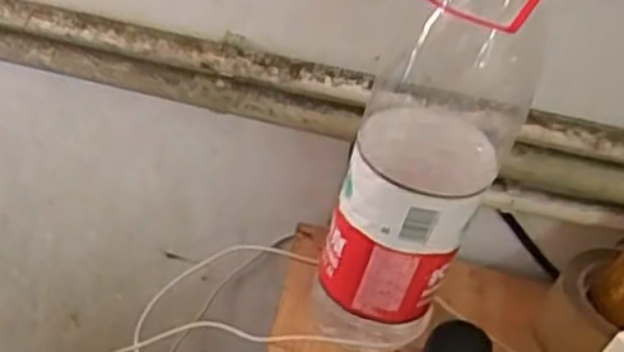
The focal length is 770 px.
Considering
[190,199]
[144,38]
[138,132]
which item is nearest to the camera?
[144,38]

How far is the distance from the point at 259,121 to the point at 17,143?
0.241 meters

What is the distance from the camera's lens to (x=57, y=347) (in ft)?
2.896

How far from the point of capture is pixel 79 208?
741mm

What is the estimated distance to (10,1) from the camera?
0.567 meters

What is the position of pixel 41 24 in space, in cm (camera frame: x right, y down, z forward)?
(-20.6, -11.5, 57.4)

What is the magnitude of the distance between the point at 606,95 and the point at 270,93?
254 mm

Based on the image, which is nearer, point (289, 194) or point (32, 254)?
point (289, 194)

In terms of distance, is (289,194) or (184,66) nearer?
(184,66)

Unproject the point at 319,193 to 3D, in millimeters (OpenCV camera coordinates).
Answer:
(4, 15, 676)

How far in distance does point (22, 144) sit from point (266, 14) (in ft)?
0.866

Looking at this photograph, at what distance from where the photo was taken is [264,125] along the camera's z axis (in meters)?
0.609

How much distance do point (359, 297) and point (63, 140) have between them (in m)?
0.305

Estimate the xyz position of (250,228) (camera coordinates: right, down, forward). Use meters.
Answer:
(-0.059, 0.050, 0.729)

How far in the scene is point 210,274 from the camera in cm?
77.6

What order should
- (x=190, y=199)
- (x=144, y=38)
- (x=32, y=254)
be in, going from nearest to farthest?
1. (x=144, y=38)
2. (x=190, y=199)
3. (x=32, y=254)

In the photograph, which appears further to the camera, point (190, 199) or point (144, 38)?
point (190, 199)

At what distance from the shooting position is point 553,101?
2.184ft

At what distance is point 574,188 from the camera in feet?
2.050

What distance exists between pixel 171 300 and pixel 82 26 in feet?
1.112

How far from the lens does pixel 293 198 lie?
687 millimetres

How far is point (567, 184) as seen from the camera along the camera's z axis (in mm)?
624

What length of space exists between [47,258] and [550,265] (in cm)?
49.4
